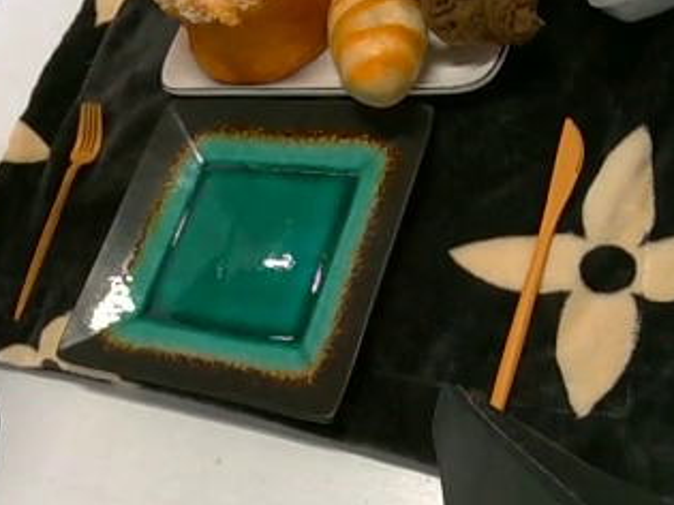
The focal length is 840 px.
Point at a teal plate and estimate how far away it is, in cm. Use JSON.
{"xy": [236, 274], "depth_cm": 53.0}
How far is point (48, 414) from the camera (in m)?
0.572
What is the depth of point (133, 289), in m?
0.558
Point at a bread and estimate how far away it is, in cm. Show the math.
Pixel: (379, 39)
Endpoints: (330, 43), (426, 43)
Span in the image = 426 - 330 = 96 px
Physical span ≈ 5.8 cm
Depth = focal length · physical span / span in the image = 840 · 5.8 / 96 = 50.8 cm
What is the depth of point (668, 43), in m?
0.460
